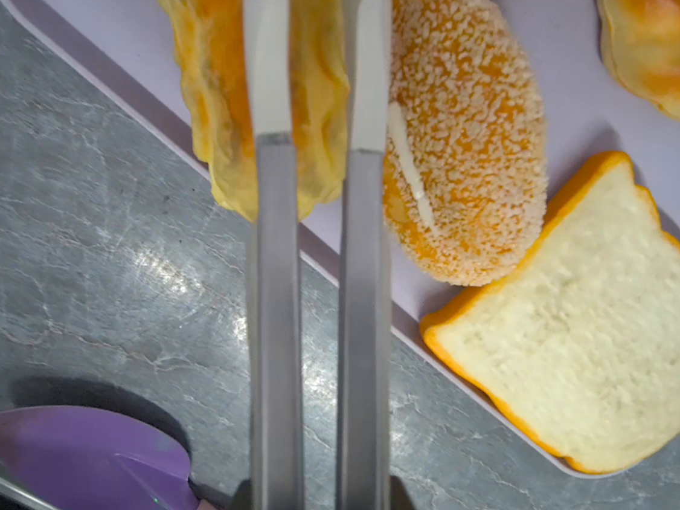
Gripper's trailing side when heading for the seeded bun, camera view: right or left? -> left
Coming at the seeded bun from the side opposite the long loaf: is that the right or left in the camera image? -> right
